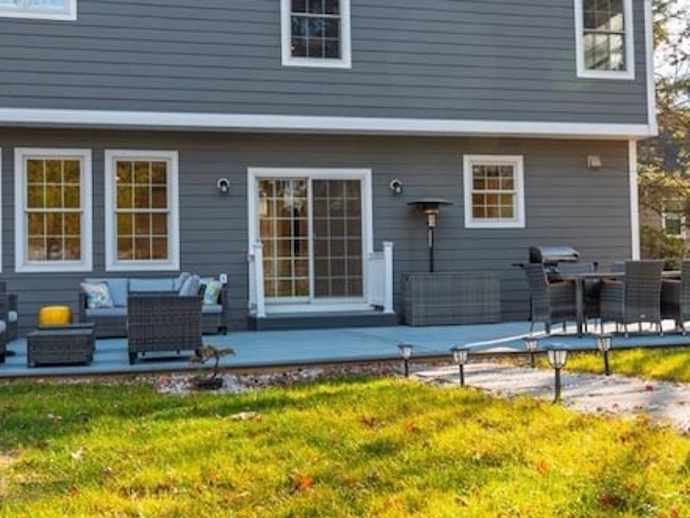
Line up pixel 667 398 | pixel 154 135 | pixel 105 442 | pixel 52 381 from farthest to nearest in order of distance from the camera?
pixel 154 135 → pixel 52 381 → pixel 667 398 → pixel 105 442

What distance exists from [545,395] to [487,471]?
2302 mm

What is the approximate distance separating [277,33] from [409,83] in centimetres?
194

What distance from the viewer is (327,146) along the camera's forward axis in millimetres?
11854

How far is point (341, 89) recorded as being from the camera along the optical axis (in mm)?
11481

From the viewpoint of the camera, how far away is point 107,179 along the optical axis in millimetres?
11019

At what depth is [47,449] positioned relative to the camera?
4.84m

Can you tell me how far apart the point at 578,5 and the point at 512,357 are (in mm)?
6566

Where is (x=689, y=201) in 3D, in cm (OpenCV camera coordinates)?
(757, -127, 1845)

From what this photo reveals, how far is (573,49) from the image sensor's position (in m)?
12.5

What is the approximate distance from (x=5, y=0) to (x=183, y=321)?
17.1ft

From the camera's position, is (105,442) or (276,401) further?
(276,401)

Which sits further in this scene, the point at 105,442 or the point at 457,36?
the point at 457,36

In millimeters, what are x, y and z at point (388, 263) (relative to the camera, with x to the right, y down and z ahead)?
(600, 64, 11529)

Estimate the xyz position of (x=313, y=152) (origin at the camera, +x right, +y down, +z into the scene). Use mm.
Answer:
(-439, -1493, 11810)

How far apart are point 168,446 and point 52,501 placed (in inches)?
41.1

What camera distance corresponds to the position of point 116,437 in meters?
5.09

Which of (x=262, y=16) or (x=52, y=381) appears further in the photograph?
(x=262, y=16)

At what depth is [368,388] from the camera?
21.6ft

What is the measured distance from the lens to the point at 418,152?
1222cm

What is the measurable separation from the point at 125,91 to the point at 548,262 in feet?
20.5

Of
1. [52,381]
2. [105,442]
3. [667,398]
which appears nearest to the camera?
[105,442]

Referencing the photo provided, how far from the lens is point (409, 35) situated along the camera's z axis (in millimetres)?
11804
